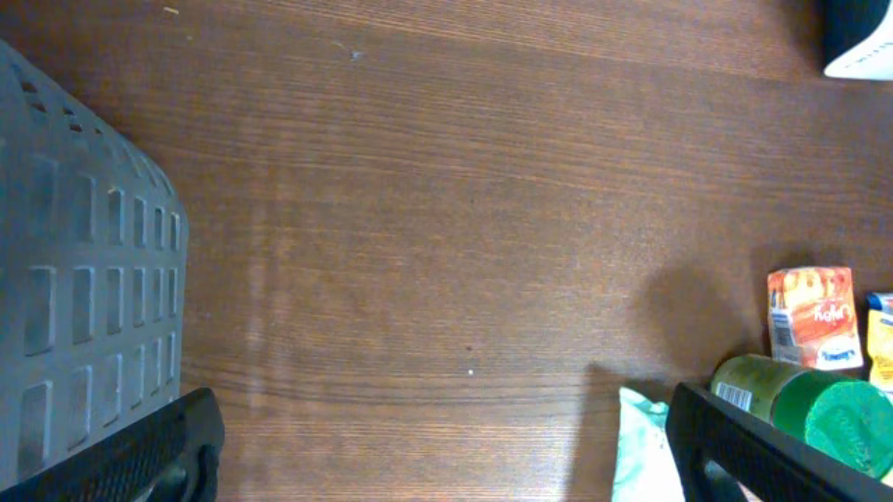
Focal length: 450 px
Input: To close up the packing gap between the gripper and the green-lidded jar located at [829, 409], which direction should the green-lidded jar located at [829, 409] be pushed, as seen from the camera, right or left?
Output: Left
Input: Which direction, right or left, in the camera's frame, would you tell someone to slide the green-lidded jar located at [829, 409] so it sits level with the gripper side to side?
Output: Left
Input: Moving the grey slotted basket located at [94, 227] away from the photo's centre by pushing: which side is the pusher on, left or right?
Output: Right
